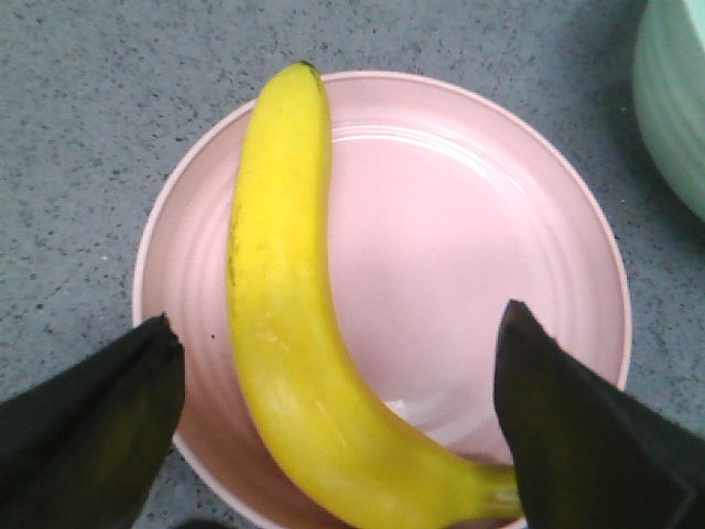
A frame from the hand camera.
Taking the surface at column 45, row 471 as the reference, the surface at column 549, row 247 is farther away by 18 centimeters.
From where the picture was taken, the surface at column 511, row 85 is about 29 centimeters away.
When the surface at column 538, row 222 and the surface at column 315, row 282 are compared by camera distance, the farther is the surface at column 538, row 222.
The distance from the camera to the surface at column 204, row 192 is 22 centimeters.
The surface at column 45, row 471 and the surface at column 549, row 247 are 22 centimeters apart.
The surface at column 486, row 376 appears at a camera distance of 23 centimeters.
